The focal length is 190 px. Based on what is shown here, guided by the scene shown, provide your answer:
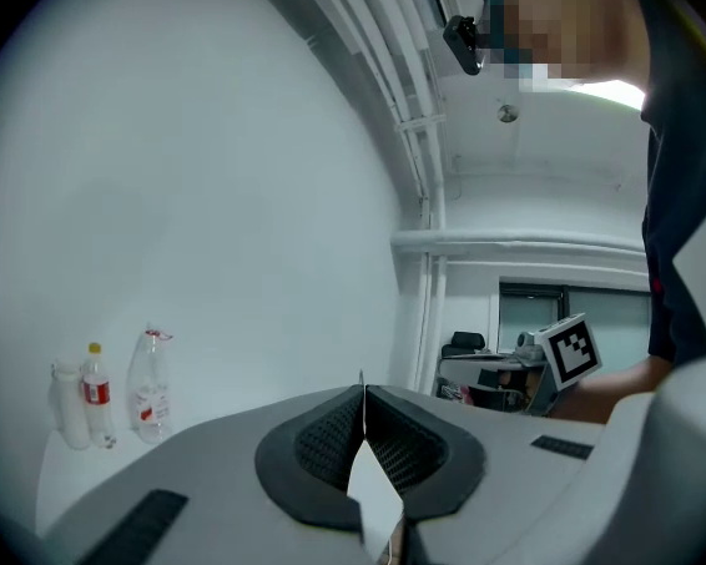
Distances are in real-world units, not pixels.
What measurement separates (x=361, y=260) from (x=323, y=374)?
0.857 meters

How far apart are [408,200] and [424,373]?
2.255 m

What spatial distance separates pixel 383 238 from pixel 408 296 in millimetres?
872

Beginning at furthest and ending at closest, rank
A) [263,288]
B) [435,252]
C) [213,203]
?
[435,252] → [263,288] → [213,203]

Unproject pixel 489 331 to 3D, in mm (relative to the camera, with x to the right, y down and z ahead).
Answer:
(1525, 536, 1767)

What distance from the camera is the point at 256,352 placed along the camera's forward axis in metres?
0.673

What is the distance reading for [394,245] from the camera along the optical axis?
207.1 centimetres

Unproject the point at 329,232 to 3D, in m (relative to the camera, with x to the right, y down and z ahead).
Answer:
(-0.137, -0.295, 1.092)

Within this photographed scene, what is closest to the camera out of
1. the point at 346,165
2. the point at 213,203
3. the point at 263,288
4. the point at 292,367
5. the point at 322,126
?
the point at 213,203

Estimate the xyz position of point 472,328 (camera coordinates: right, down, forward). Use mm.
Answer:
(1339, 514, 1851)

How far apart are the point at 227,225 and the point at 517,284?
2.798 metres

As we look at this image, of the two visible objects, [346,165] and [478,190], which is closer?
[346,165]

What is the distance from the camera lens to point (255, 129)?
0.611 meters

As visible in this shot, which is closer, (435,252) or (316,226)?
(316,226)

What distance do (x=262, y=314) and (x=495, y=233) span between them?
1.968 m

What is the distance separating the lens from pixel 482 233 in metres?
1.549

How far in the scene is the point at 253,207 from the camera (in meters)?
0.662

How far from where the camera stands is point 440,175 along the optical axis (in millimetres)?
1886

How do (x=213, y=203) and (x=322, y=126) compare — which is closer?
(x=213, y=203)

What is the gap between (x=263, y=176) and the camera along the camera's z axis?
0.684m

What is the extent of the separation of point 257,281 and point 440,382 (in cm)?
159.9

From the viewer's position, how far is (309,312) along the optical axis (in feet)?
3.136

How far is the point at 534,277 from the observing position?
1671mm
